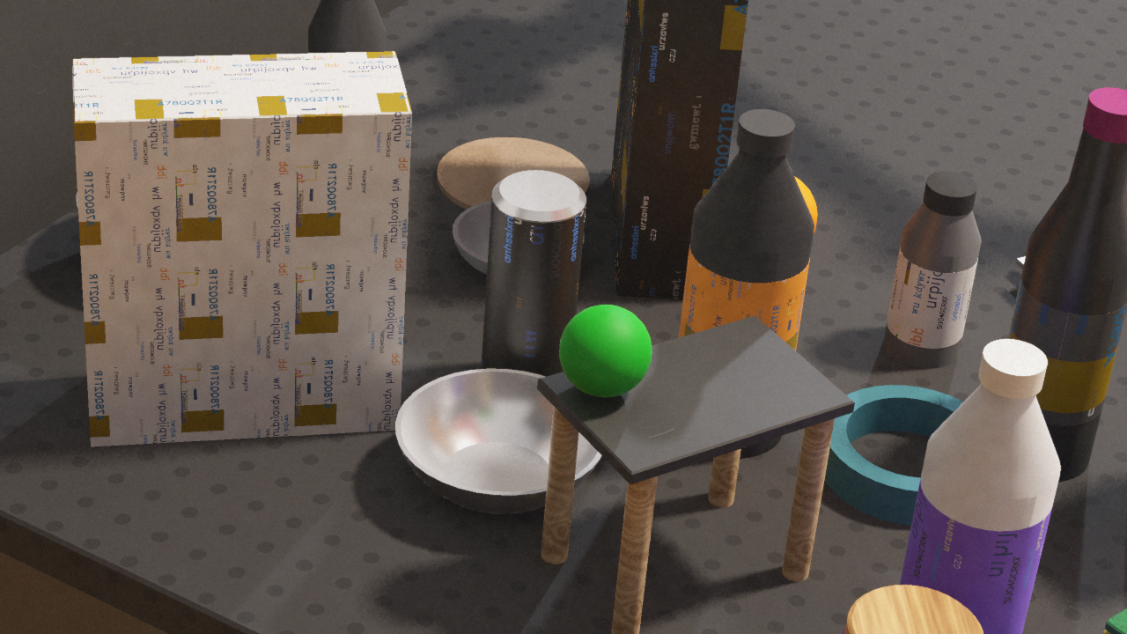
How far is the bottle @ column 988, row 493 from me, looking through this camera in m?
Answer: The bottle @ column 988, row 493 sits about 1.10 meters away.
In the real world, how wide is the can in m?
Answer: Maybe 0.05 meters.
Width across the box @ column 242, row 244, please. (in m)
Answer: My estimate is 0.17 meters.
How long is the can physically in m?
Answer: 0.12 meters, roughly.
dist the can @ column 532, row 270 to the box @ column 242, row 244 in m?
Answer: About 0.16 meters.
